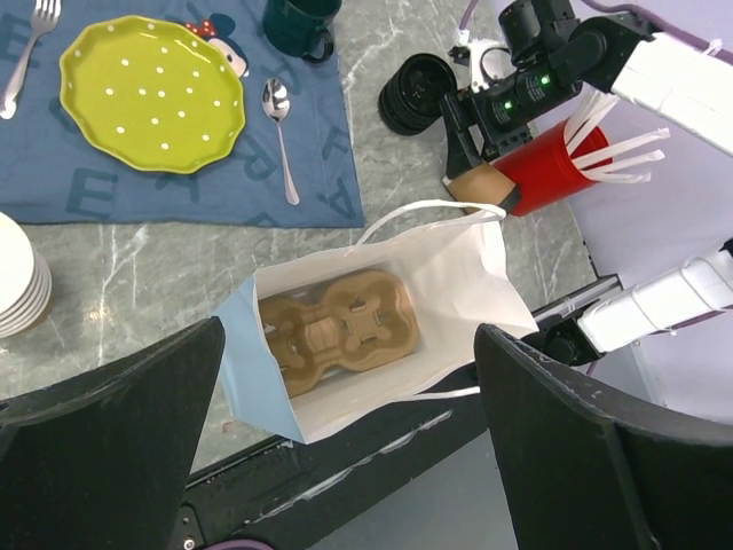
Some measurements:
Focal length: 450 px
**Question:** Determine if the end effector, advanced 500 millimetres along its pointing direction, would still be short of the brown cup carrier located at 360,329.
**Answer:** no

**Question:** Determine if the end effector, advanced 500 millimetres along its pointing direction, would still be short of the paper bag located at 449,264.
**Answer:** no

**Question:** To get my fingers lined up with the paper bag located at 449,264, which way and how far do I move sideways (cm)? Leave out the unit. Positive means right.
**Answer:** +8.4

